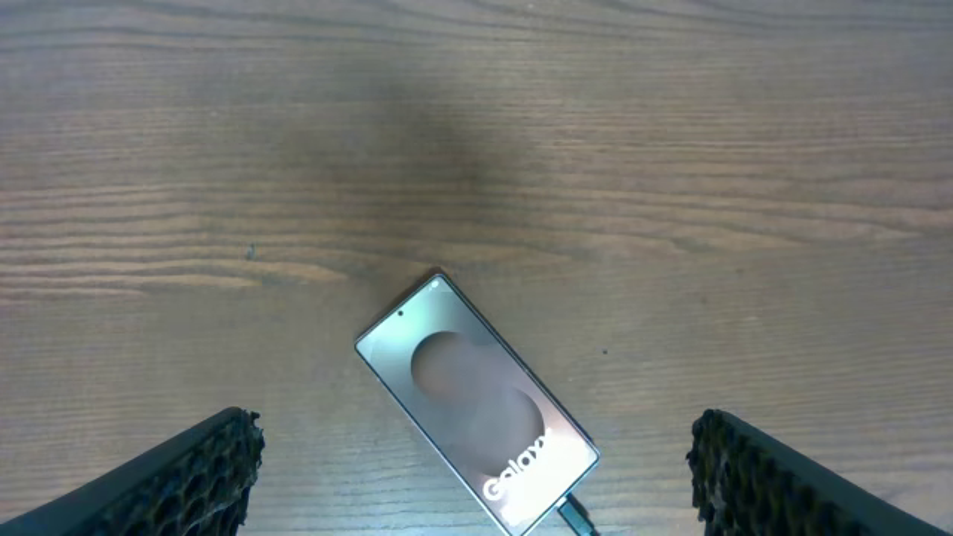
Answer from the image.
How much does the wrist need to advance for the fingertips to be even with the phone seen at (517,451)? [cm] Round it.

16 centimetres

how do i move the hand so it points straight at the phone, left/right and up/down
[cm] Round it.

right 2 centimetres, down 17 centimetres

